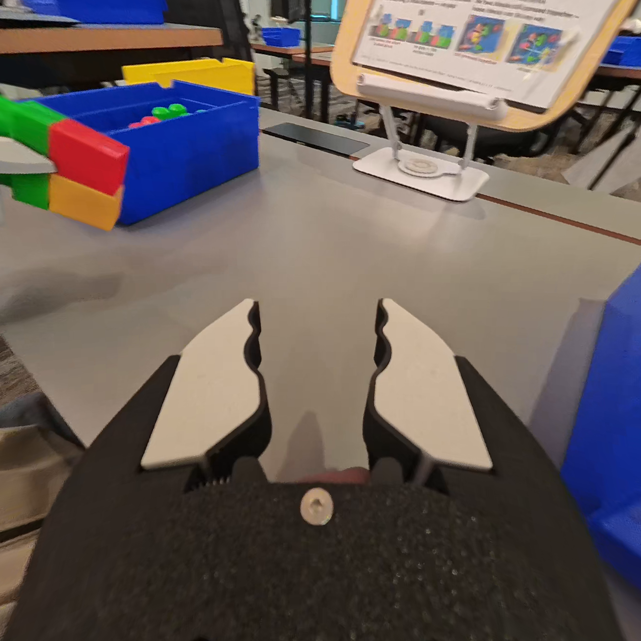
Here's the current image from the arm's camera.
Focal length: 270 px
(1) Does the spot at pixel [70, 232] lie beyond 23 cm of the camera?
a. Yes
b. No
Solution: a
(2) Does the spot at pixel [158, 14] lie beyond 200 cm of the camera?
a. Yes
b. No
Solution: b
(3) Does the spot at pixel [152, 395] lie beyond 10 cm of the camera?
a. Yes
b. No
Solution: b
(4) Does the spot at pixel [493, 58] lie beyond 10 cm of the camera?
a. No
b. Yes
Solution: b
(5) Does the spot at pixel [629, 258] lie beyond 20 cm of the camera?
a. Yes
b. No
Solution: a
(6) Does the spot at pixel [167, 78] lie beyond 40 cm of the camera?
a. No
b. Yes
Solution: b
